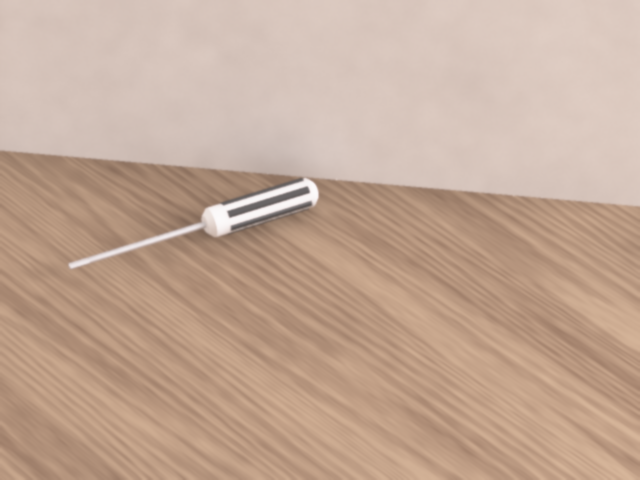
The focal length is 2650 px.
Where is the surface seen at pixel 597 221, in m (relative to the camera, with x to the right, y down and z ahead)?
(0.136, -0.009, 1.294)

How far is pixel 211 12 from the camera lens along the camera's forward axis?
126.4cm

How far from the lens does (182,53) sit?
1.282 metres

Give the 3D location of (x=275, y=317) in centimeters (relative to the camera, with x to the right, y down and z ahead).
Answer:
(-2.1, 3.6, 123.9)

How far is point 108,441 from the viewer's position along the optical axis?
1175 mm

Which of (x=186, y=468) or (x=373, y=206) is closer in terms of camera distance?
(x=186, y=468)

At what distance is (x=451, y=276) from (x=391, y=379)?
0.078 metres

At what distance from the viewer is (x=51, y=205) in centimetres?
130.3

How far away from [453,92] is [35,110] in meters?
0.210

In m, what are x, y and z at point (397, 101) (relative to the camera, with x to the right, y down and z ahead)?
(0.038, -0.067, 1.283)

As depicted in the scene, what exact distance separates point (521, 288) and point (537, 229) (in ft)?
0.148

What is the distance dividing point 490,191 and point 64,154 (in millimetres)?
215

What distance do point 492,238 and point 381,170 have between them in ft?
0.225

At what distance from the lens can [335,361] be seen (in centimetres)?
121.5

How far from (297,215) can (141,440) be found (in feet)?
0.565

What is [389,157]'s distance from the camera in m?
1.305

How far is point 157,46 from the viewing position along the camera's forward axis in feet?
4.204

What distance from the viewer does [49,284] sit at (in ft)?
4.123

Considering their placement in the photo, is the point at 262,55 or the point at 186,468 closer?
the point at 186,468

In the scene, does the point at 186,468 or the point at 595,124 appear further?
the point at 595,124

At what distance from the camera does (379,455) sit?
116.8 centimetres
